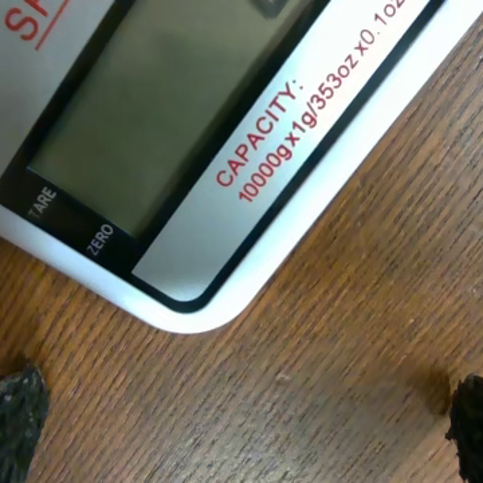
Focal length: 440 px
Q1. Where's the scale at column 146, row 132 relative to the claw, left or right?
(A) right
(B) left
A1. (B)

